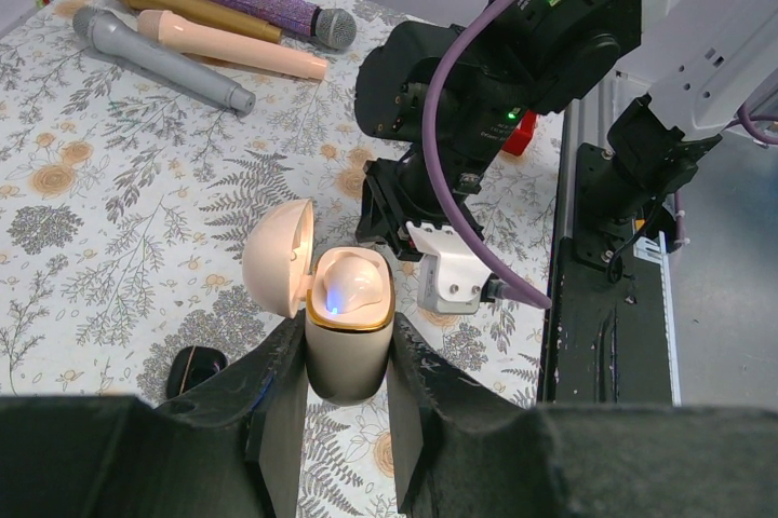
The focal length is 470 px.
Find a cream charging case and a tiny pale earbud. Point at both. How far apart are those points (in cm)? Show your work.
Cream charging case: at (349, 335), depth: about 10.9 cm
Tiny pale earbud: at (352, 281), depth: about 11.4 cm
Offset across the image: about 1.2 cm
Depth offset = 11.4 - 10.9 = 0.5 cm
Total distance = sqrt(offset across the image^2 + depth offset^2) = sqrt(1.2^2 + 0.5^2) = 1.3 cm
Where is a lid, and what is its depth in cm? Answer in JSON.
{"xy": [279, 242], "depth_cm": 11.3}
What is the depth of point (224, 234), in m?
0.467
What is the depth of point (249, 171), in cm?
51.6
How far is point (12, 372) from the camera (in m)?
0.368
